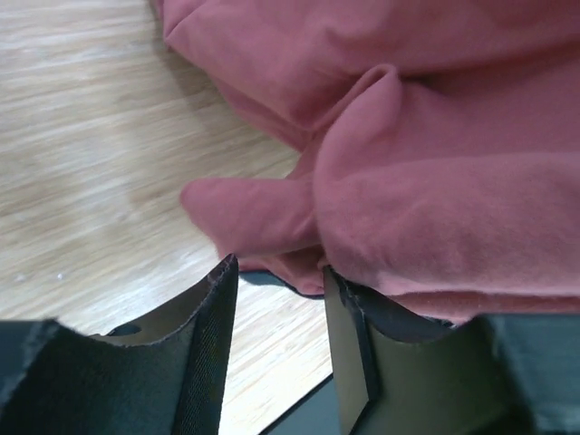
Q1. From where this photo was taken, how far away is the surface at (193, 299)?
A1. roughly 10.8 cm

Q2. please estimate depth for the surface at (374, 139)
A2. roughly 14.9 cm

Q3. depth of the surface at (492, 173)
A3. roughly 11.2 cm

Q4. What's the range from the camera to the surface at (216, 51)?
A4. roughly 20.0 cm

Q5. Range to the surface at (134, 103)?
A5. roughly 24.5 cm

